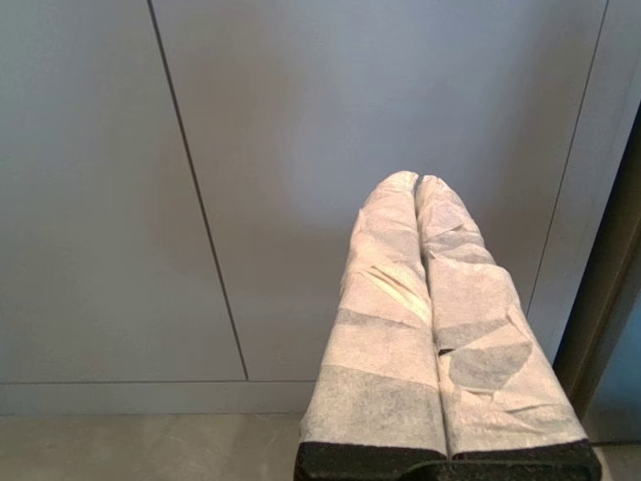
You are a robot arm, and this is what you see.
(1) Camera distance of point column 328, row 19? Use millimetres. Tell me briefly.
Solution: Approximately 539 mm.
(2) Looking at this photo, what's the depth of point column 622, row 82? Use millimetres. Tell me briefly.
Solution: Close to 571 mm.
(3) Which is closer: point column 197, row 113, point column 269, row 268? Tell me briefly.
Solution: The nearer one is point column 197, row 113.
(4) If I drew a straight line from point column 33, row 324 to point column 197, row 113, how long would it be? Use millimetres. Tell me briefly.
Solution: My estimate is 471 mm.
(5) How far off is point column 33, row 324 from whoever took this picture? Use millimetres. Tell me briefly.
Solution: It's 870 mm away.
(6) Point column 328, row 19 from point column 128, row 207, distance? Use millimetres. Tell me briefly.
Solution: About 347 mm apart.
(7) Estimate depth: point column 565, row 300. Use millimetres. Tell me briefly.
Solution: Approximately 800 mm.
